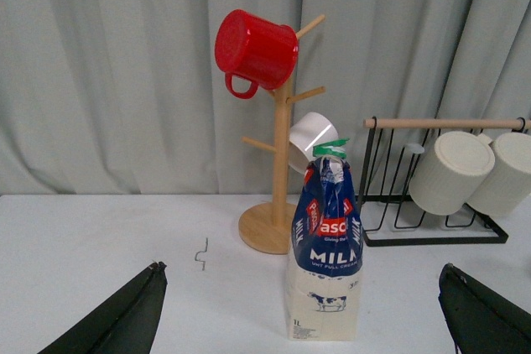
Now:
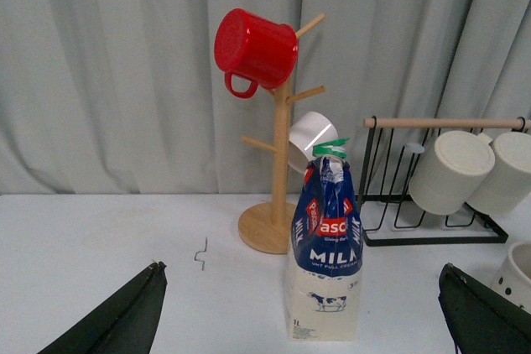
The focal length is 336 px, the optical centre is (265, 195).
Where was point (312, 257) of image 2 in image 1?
[312, 258]
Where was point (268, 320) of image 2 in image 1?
[269, 320]
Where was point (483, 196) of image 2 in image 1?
[483, 197]
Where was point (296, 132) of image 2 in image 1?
[296, 132]
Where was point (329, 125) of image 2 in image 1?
[329, 125]
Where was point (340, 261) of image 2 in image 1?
[340, 261]
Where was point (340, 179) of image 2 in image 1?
[341, 179]
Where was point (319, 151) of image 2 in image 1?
[319, 151]
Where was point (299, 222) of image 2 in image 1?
[299, 222]
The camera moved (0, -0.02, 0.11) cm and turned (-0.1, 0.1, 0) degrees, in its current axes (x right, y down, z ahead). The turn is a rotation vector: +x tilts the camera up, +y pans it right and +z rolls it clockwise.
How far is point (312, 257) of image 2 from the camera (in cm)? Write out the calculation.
Same point in image 1: (312, 258)
Lens distortion: small
Corrected for the turn = (312, 258) rotated by (0.1, -0.1, 0) degrees = (311, 257)
Shift in x = 311 - 312 = -1 px, too small to triangulate
Depth ~ 29.5 cm
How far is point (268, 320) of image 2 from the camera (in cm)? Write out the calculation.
Same point in image 1: (269, 320)
Lens distortion: small
Corrected for the turn = (269, 320) rotated by (0.1, -0.1, 0) degrees = (268, 319)
Shift in y = 319 - 320 = -1 px, too small to triangulate
Depth ~ 39.2 cm
